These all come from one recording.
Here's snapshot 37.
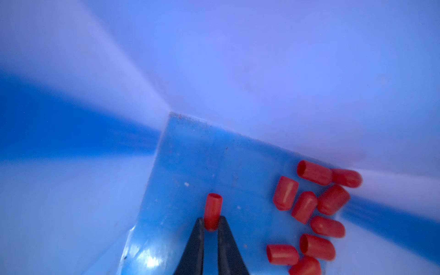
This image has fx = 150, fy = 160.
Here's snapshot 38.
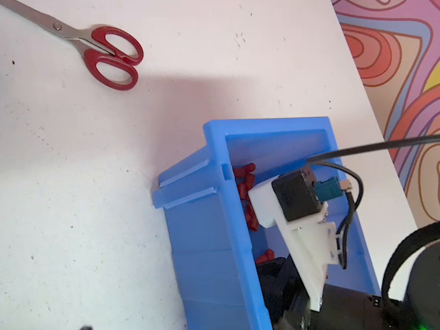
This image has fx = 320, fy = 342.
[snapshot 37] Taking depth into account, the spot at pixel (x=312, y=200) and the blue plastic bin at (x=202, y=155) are 7.6 cm apart.
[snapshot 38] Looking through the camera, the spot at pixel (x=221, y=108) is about 40.3 cm away.
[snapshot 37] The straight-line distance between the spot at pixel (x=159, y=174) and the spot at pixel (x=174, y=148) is 1.9 cm.
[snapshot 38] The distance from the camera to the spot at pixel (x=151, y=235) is 29.7 cm.
